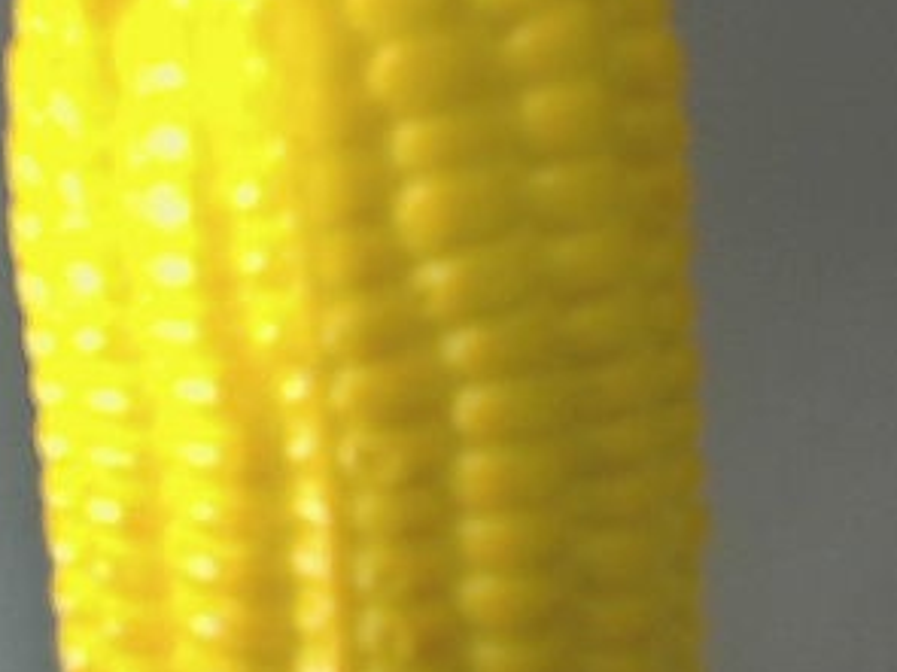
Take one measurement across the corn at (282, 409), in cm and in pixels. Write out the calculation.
Actual span ≈ 5.0 cm
Opposite edges: (39, 418), (695, 394)
Apparent span = √((695 − 39)² + (418 − 394)²) = 656 px
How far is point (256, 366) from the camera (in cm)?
9.8
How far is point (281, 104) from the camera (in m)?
0.096
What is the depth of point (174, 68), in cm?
9.7
